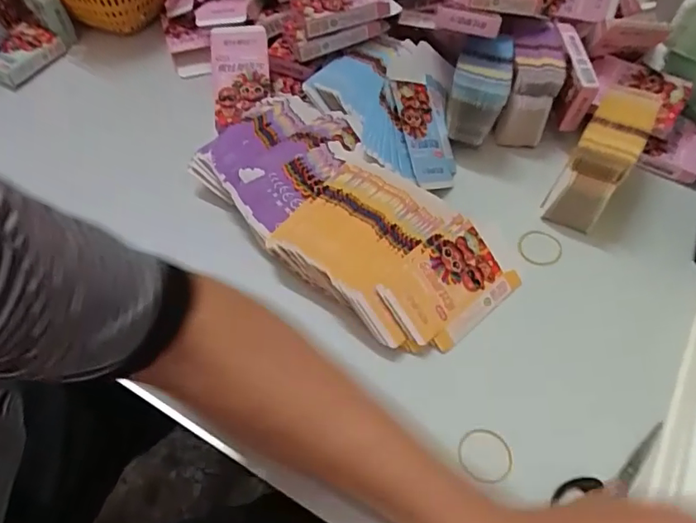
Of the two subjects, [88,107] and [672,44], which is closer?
[672,44]

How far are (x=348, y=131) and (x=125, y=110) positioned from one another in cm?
29.5

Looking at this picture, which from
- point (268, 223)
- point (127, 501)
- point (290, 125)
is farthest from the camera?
point (127, 501)

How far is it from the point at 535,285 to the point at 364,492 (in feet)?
1.017

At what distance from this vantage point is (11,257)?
243 millimetres

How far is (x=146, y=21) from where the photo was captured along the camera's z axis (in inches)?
29.51

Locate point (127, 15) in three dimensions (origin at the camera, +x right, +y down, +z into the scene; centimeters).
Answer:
(-28.1, -31.4, 69.5)

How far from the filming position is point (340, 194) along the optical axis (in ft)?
1.729

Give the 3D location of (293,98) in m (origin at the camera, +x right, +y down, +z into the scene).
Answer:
(-0.062, -0.186, 0.624)

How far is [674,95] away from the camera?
1.992ft

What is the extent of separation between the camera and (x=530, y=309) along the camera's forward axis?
0.522 meters

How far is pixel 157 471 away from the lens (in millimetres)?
1057

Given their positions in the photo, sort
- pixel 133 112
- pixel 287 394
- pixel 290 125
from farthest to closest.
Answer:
pixel 133 112 > pixel 290 125 > pixel 287 394

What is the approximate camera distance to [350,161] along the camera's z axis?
1.885ft

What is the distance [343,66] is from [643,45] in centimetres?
34.3

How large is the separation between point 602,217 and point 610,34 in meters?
0.207

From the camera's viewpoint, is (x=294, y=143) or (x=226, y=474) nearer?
(x=294, y=143)

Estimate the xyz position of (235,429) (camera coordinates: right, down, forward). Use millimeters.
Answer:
(-68, 101, 327)

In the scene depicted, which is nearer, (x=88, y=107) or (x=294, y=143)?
(x=294, y=143)

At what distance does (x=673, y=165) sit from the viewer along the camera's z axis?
617 millimetres

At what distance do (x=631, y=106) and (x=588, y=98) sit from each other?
44mm

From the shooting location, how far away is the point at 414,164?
1.884 ft

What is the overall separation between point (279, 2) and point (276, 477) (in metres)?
0.551
